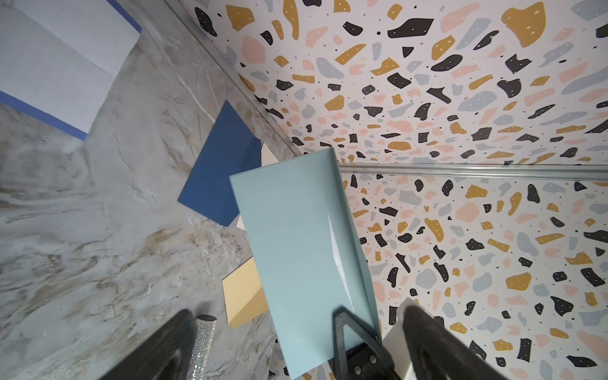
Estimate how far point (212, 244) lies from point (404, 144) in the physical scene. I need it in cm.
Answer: I'd say 57.0 cm.
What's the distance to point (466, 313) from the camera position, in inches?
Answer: It's about 23.8 in away.
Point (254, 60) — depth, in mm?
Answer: About 440 mm from the camera.
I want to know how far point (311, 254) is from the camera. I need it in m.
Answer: It's roughly 0.220 m from the lens.
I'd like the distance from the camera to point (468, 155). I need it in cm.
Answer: I'd estimate 62.0 cm.
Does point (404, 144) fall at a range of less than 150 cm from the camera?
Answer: yes
